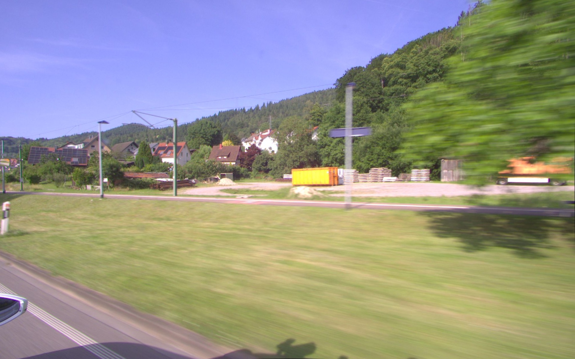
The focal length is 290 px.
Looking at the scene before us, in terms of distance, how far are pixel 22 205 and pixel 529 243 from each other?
1068 inches

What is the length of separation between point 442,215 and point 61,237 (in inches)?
443

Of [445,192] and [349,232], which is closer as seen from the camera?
[349,232]

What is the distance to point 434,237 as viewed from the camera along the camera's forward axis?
8.28 meters

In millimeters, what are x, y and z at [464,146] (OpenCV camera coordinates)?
(2981, -624, 4965)

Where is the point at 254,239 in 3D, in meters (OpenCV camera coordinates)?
(-0.90, 1.43, 8.01)

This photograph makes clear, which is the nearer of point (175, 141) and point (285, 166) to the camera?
point (175, 141)

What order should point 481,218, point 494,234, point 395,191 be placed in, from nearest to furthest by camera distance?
point 494,234 < point 481,218 < point 395,191

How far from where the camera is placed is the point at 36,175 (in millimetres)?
69542

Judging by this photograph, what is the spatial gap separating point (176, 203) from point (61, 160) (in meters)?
81.2

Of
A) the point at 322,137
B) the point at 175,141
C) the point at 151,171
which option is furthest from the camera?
the point at 322,137

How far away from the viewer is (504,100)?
484 centimetres

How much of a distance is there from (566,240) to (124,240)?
11.3m

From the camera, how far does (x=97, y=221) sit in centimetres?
1304

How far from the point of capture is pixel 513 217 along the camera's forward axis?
880cm

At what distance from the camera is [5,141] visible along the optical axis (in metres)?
25.4

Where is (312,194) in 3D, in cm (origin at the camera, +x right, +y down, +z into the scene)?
(187, 68, 2250)

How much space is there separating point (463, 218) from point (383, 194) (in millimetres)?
20565

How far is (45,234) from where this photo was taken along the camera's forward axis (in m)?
8.42

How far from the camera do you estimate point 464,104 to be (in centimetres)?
497

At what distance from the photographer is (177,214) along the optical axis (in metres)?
13.3

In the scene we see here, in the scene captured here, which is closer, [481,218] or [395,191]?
[481,218]

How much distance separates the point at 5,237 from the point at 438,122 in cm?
1110
